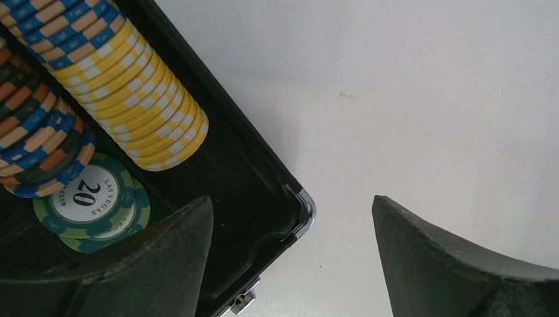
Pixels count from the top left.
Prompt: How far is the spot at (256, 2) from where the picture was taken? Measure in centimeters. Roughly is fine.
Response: 19 cm

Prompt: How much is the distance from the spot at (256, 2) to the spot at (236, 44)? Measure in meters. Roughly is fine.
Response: 0.03 m

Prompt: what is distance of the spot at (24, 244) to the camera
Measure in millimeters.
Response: 151 mm

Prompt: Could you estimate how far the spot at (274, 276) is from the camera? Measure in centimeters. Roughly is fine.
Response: 21 cm

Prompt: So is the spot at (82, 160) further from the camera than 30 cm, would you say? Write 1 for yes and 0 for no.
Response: 0

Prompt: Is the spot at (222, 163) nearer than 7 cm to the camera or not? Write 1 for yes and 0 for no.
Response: 0

